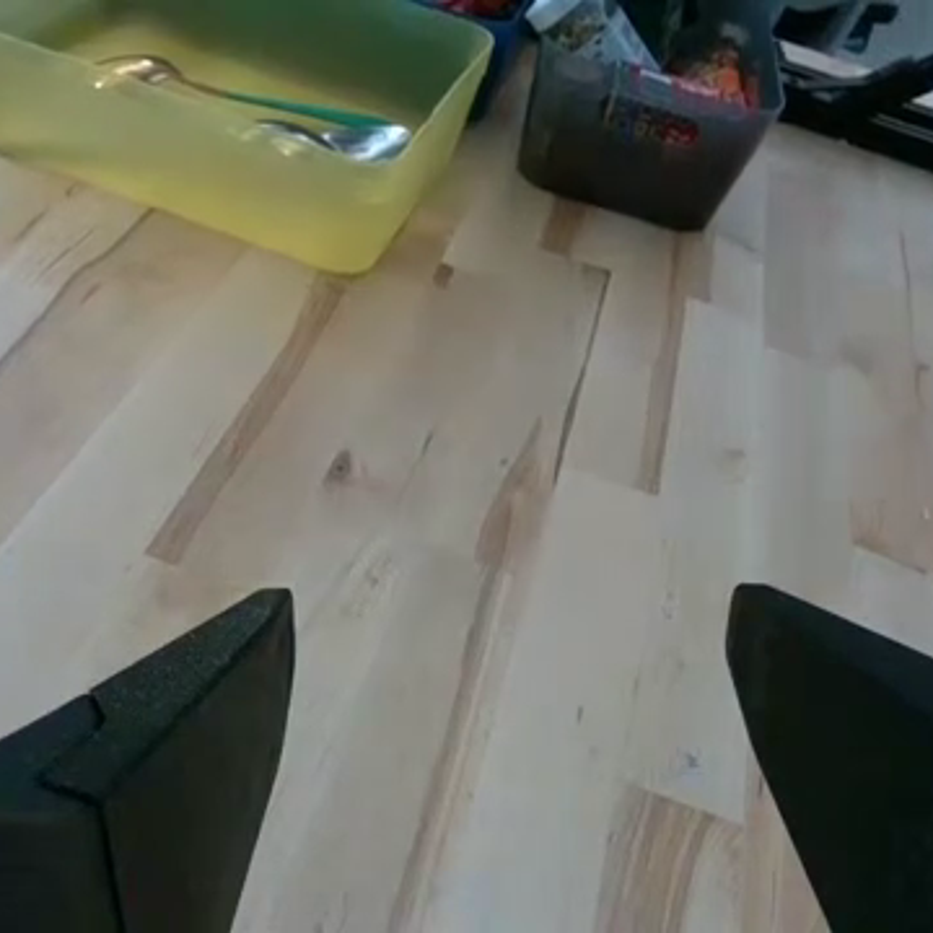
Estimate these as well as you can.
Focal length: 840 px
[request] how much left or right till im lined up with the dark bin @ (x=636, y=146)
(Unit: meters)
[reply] right by 0.098
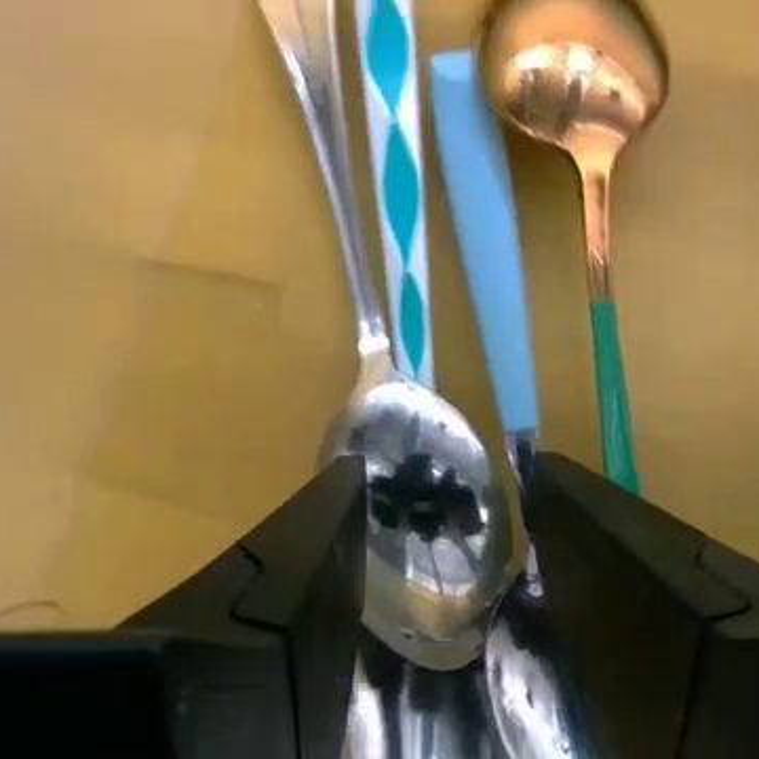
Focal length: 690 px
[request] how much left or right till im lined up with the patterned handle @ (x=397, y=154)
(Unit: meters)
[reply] left by 0.011
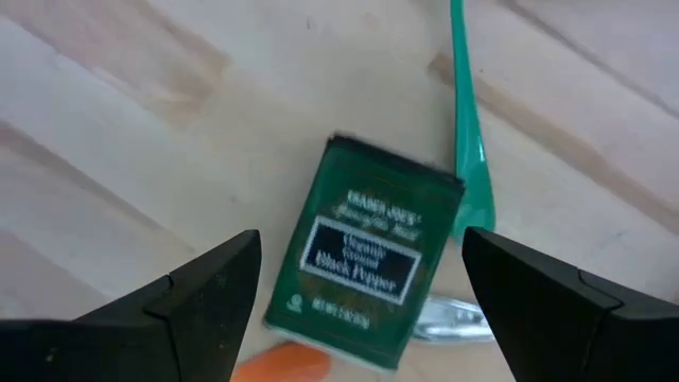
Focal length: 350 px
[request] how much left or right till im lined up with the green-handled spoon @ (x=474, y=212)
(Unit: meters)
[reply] right by 0.052
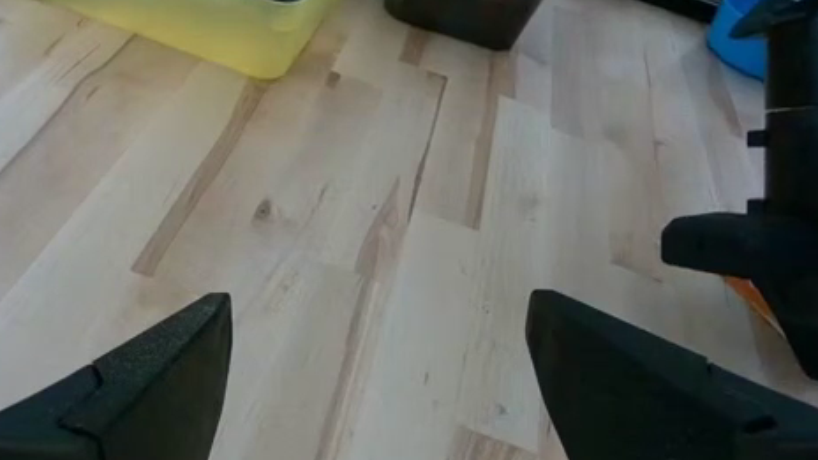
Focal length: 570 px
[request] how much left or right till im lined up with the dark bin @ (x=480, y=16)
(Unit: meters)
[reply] right by 0.115
